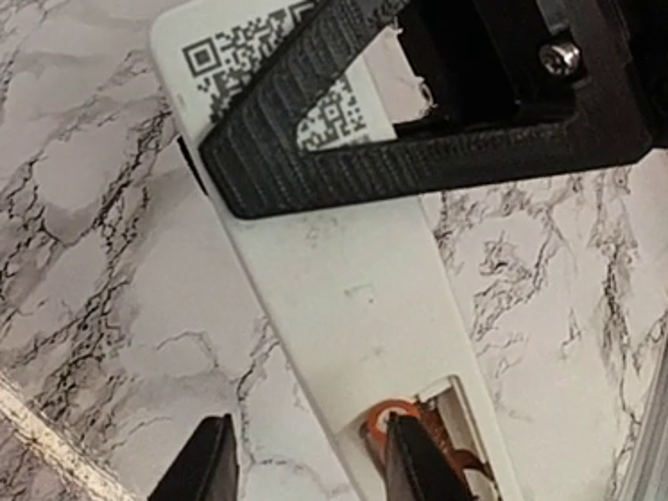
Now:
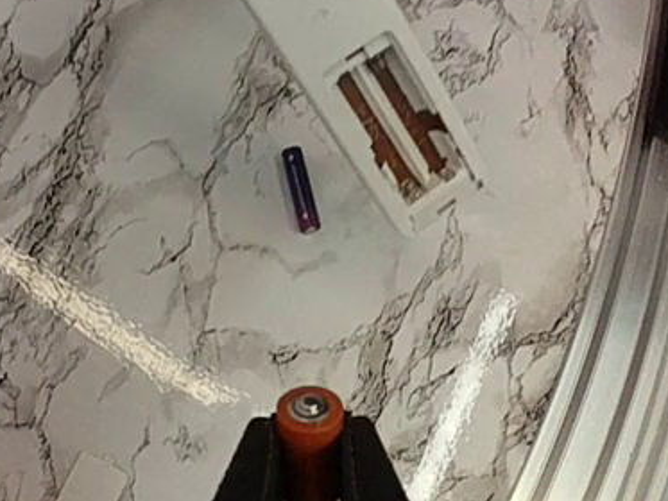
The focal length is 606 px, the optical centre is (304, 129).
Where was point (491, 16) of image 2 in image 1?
[540, 229]
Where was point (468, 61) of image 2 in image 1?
[516, 277]
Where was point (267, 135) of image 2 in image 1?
hidden
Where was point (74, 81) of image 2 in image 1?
[103, 247]
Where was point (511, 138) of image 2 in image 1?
[552, 361]
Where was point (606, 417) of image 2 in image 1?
out of view
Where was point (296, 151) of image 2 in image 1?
hidden
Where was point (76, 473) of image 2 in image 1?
out of view
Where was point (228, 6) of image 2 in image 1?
hidden
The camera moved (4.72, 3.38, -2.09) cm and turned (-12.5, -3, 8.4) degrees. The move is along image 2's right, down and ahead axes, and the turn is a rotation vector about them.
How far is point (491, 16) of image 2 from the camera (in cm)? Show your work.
In image 1: (540, 229)
Lens distortion: too large to triangulate
Depth ≈ 36.9 cm
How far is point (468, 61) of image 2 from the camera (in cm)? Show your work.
In image 1: (516, 277)
Lens distortion: too large to triangulate
Depth ≈ 34.9 cm
